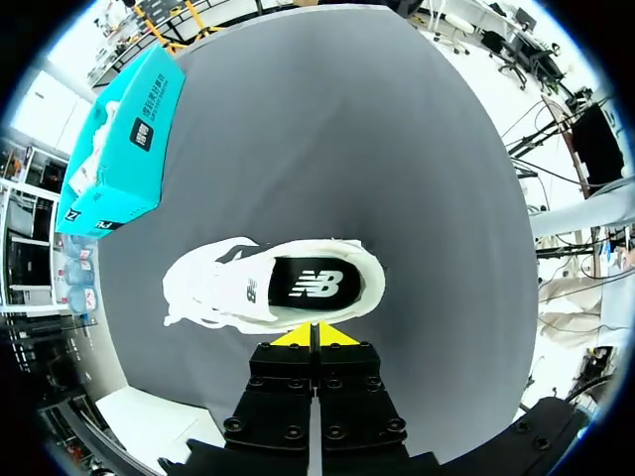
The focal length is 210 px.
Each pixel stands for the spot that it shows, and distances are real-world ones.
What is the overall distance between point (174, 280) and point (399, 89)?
1.565ft

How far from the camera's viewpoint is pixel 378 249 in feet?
0.865

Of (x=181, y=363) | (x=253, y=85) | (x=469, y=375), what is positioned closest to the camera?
(x=469, y=375)

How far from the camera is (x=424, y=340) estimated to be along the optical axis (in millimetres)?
245

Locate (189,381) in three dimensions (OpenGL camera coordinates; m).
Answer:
(-0.233, -0.253, -0.269)

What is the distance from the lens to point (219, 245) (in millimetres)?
268

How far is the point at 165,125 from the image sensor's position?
306 millimetres

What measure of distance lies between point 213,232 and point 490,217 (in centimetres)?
43.7

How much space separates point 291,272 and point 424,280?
17.6 cm

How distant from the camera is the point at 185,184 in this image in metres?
0.302

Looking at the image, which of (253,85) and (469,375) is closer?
(469,375)

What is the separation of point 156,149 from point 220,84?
19.6cm

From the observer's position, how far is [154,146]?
281 millimetres

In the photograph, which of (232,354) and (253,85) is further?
(253,85)

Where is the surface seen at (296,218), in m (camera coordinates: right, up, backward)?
(-0.026, 0.033, -0.277)

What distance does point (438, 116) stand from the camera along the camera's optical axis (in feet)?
0.900

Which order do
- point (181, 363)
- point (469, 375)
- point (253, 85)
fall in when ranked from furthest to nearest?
point (253, 85) > point (181, 363) > point (469, 375)

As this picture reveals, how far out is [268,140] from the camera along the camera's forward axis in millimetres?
294

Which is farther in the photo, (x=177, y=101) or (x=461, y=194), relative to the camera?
(x=177, y=101)

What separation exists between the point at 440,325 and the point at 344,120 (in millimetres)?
340

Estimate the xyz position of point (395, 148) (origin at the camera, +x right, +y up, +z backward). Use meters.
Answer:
(0.119, 0.142, -0.275)

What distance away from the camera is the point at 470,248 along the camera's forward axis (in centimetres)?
25.0

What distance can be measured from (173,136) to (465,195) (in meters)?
0.554
